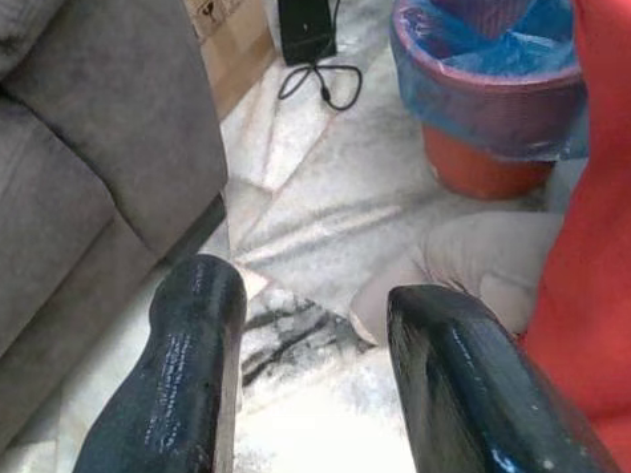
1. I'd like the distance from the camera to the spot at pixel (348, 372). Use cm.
~70.8cm
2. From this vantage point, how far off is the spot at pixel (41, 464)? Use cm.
~71.4cm
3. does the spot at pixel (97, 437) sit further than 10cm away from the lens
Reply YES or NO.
NO
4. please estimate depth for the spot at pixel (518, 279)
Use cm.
~52.8cm
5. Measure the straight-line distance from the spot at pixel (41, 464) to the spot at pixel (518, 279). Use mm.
~665mm
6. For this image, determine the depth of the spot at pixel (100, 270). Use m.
~0.663m
